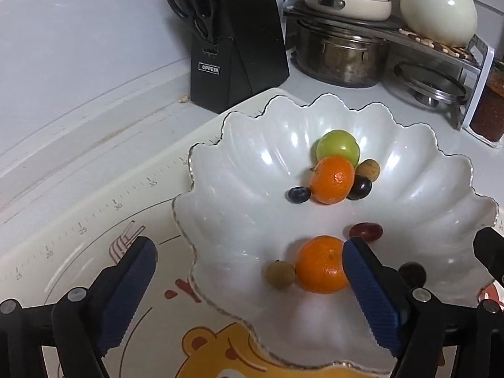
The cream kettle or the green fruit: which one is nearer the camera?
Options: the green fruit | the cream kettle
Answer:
the green fruit
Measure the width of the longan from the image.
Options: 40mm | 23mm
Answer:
23mm
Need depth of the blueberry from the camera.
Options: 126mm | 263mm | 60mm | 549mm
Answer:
263mm
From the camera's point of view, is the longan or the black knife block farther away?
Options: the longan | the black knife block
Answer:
the black knife block
